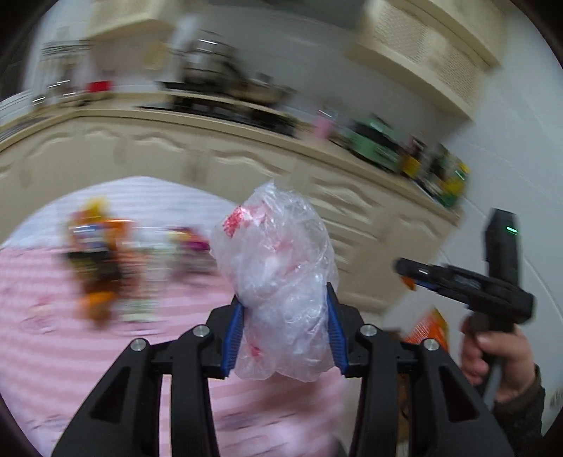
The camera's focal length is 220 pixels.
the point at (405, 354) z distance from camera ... 6.3 cm
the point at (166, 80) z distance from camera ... 101.0 cm
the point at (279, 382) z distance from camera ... 17.7 cm
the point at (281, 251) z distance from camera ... 11.3 cm
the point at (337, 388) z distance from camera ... 18.3 cm
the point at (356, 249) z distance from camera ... 95.5 cm
